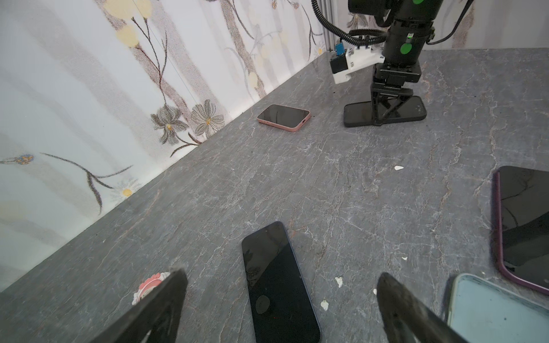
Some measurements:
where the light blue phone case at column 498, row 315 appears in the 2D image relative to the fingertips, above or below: Below.
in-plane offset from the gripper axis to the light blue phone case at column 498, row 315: Right 8 in, down 4 in.
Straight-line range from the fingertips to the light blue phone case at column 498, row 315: 9 in.
